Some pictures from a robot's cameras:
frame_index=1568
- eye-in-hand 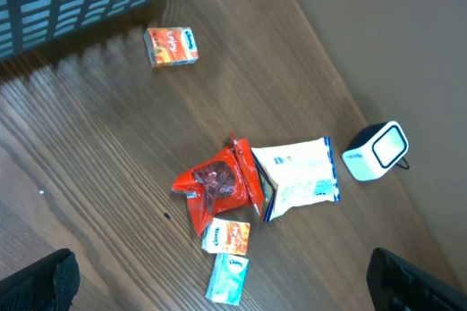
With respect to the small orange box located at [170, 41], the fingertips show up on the right side of the frame.
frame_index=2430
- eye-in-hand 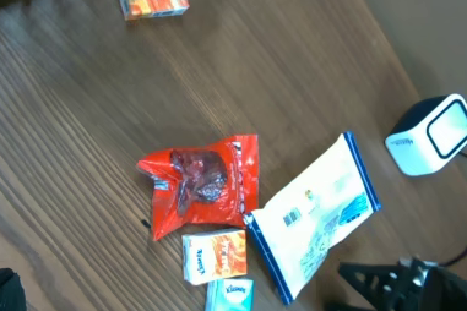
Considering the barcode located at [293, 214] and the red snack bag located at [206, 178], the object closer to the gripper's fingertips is the red snack bag.
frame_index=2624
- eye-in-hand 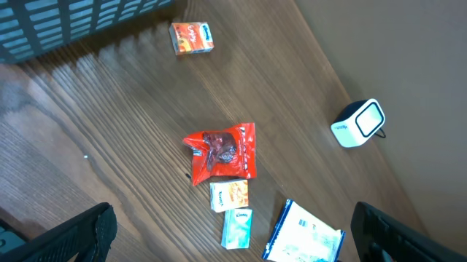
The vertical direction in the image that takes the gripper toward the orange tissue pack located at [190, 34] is up.
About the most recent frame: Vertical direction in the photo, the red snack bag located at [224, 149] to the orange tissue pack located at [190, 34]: up.
